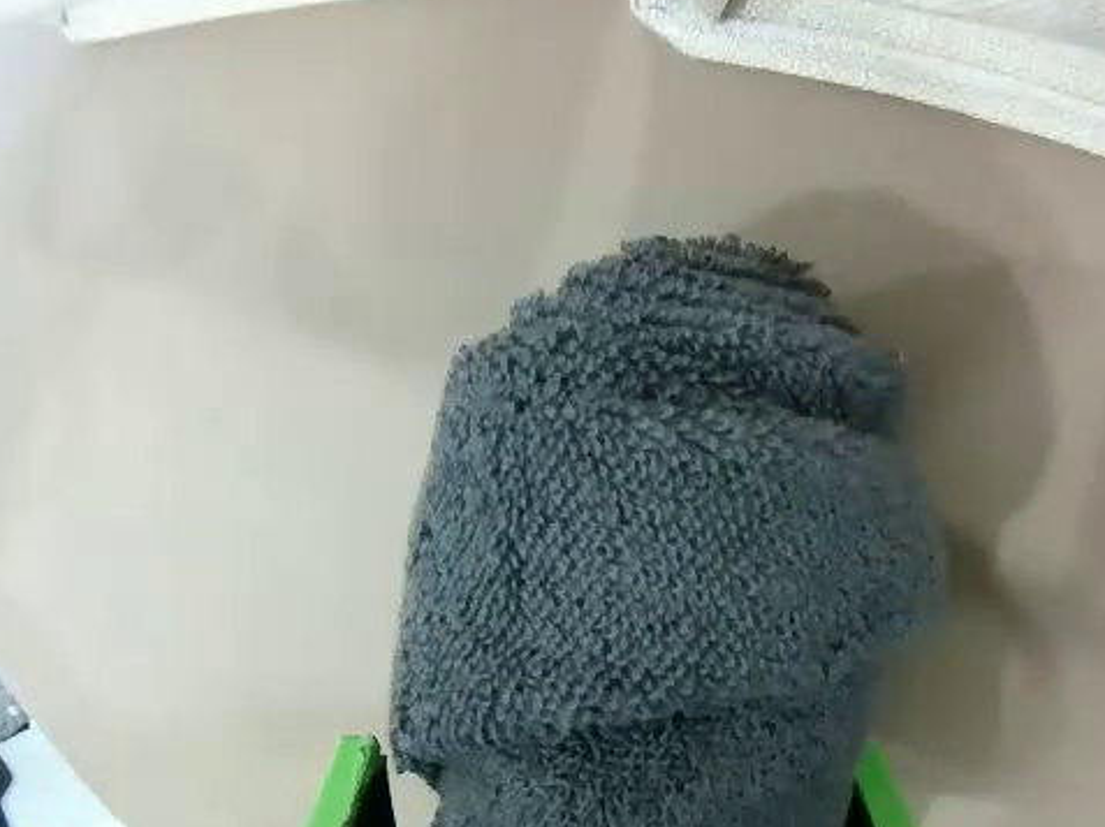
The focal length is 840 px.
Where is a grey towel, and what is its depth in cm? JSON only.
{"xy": [672, 547], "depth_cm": 9.2}
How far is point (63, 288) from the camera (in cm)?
27.2
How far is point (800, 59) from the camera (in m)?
0.14
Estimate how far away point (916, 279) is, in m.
0.14
